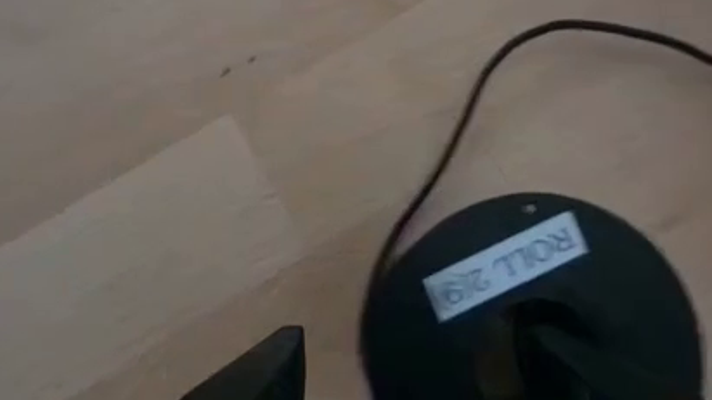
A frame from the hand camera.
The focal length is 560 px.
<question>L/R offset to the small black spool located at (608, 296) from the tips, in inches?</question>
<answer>1.4 inches right</answer>
